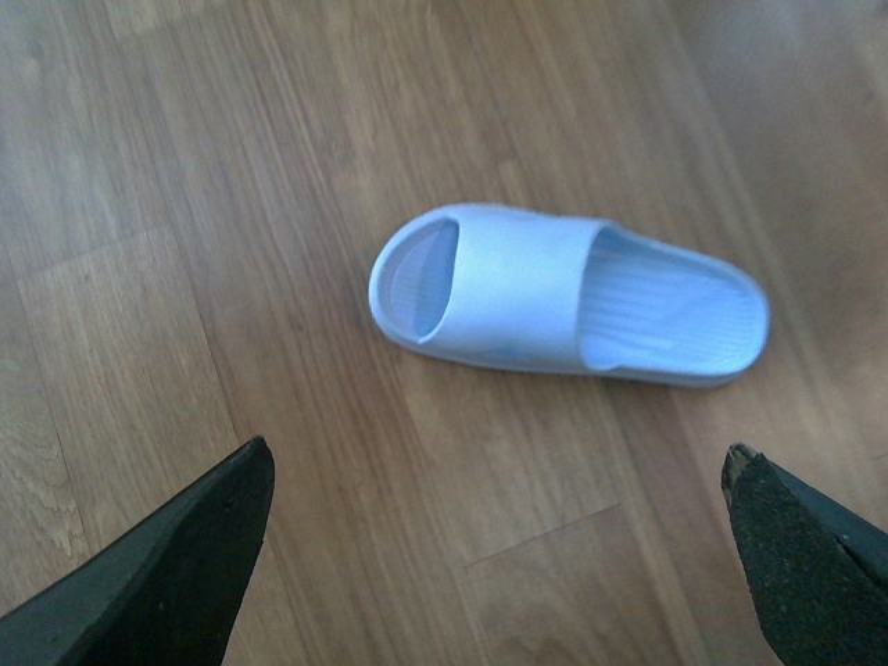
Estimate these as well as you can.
If we only count the gripper's forward direction, how far is the pale blue slide sandal at (486, 285) from the fingertips? No need to be exact.
About 19 centimetres
